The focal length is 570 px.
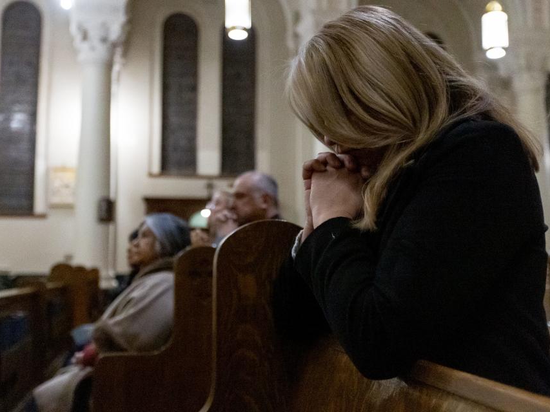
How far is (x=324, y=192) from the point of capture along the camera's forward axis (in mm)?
1084

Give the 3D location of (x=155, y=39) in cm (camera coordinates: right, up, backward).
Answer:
(-212, 297, -1016)

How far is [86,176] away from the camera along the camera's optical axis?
8.23m

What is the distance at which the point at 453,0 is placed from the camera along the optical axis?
10902 millimetres

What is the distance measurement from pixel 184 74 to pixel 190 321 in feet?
27.1

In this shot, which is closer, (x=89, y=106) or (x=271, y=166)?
(x=89, y=106)

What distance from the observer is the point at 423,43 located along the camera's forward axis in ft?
3.59

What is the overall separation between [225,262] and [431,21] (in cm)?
1066

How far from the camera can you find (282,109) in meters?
10.4

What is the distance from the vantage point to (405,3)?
10.9 metres

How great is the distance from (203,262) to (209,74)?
808 cm

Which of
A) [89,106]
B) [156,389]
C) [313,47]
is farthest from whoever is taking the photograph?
[89,106]

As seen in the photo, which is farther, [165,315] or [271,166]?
[271,166]

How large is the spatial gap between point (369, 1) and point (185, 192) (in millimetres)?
5021

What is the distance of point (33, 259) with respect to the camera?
9.54 meters

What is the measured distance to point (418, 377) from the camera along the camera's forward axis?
2.76ft

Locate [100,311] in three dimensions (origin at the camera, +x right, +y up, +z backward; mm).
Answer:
(-2126, -1296, -6983)

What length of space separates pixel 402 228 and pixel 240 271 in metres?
0.68

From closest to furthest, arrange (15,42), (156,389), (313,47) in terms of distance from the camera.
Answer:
1. (313,47)
2. (156,389)
3. (15,42)

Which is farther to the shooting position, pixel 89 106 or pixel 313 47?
pixel 89 106

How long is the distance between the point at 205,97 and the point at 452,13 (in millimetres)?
5080

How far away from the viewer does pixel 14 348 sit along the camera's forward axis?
3702 millimetres

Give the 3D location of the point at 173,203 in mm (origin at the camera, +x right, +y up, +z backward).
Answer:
(-1765, 50, -9878)
